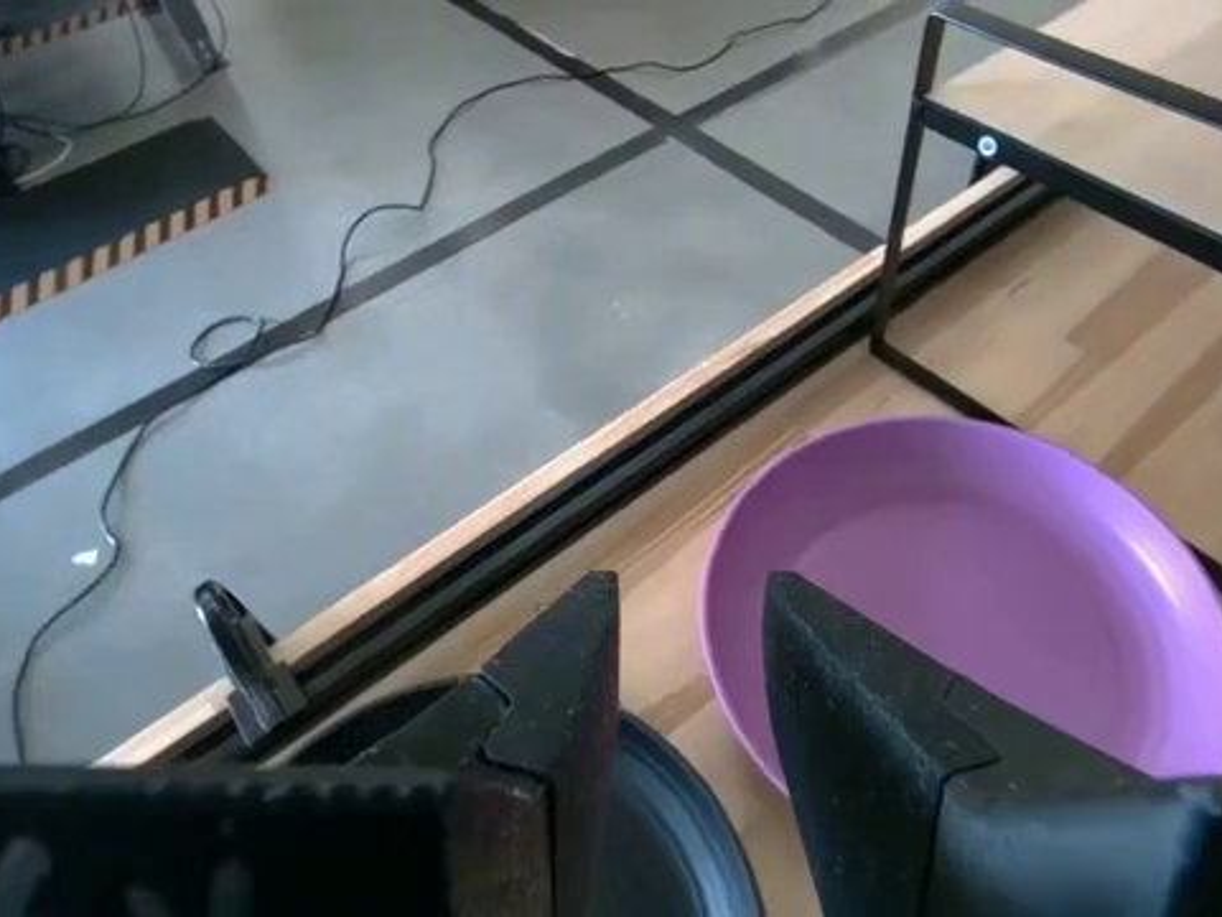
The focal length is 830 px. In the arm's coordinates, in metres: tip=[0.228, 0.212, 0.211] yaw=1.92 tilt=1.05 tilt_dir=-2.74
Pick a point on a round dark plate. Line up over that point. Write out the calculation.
Round dark plate: pixel (675, 869)
Where the gripper would land: below the picture
Gap right in the picture ≈ -0.014 m
Gap up in the picture ≈ 0.021 m
Picture right, in the arm's axes = (cos(yaw), sin(yaw)) = (cos(1.92), sin(1.92)) = (-0.342, 0.940)
Picture up, in the arm's axes = (-sin(yaw), cos(yaw)) = (-0.940, -0.342)
Move = gap right · picture right + gap up · picture up = -0.014 · (-0.342, 0.940) + 0.021 · (-0.940, -0.342) = (-0.015, -0.020) m
Target = tip + move = (0.228, 0.212) + (-0.015, -0.020) = (0.213, 0.192) m
Distance to move = √((-0.015)² + (-0.020)²) = 0.025 m
Lined up before moving (within 0.02 m)? 0.025 ≥ 0.02, so no
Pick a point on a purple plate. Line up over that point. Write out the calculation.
Purple plate: pixel (940, 518)
Where the gripper would land: below the picture
Gap right in the picture ≈ 0.111 m
Gap up in the picture ≈ 0.165 m
Picture right, in the arm's axes = (cos(yaw), sin(yaw)) = (cos(1.92), sin(1.92)) = (-0.342, 0.940)
Picture up, in the arm's axes = (-sin(yaw), cos(yaw)) = (-0.940, -0.342)
Move = gap right · picture right + gap up · picture up = 0.111 · (-0.342, 0.940) + 0.165 · (-0.940, -0.342) = (-0.193, 0.048) m
Target = tip + move = (0.228, 0.212) + (-0.193, 0.048) = (0.035, 0.260) m
Distance to move = √((-0.193)² + 0.048²) = 0.199 m
Lined up before moving (within 0.02 m)? 0.199 ≥ 0.02, so no
